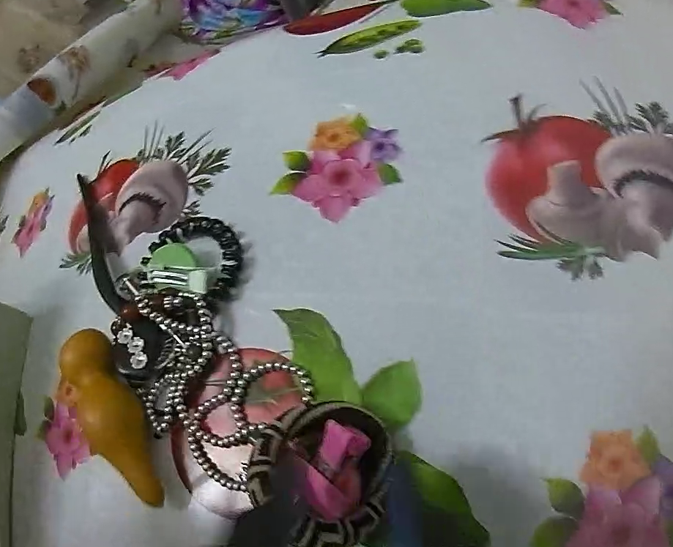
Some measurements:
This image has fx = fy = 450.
From the camera's point of view, is the spot at x=628, y=266 more than 0.3 metres away? (yes/no)
no
Is it the spot at x=488, y=496 or the spot at x=567, y=10 that's farther from the camera?
spot at x=567, y=10
Depth of the spot at x=332, y=535 from the viewer? (in metres) No need to be exact. Just the number.
0.11
the camera and the spot at x=61, y=64 more than 0.78 metres apart? (yes/no)
no
Is the spot at x=23, y=379 less than 0.09 metres away from where the picture was taken? (yes/no)
no
please estimate depth for the spot at x=441, y=203
(in metres) No need to be exact. Just the number.
0.17
